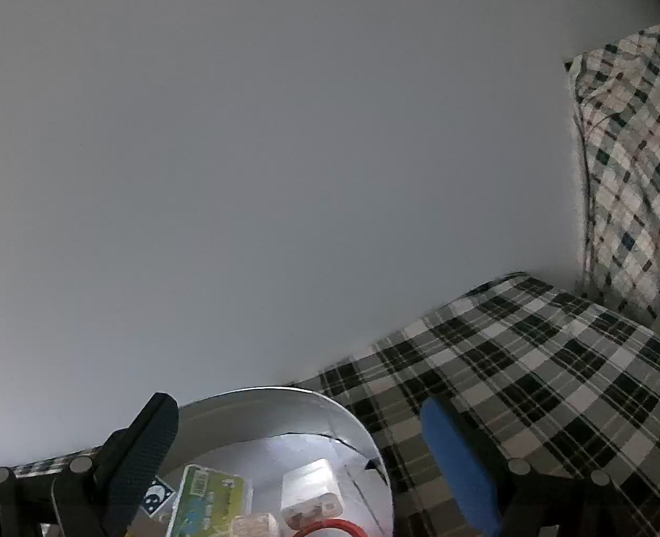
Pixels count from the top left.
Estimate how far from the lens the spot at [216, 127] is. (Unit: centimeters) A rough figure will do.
29 cm
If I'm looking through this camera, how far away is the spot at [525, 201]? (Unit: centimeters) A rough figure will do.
38 cm
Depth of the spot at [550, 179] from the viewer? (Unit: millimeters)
387 mm
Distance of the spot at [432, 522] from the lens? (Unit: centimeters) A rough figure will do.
15 cm
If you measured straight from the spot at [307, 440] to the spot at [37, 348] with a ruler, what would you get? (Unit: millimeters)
361 mm
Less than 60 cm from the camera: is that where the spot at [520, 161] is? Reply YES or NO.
YES
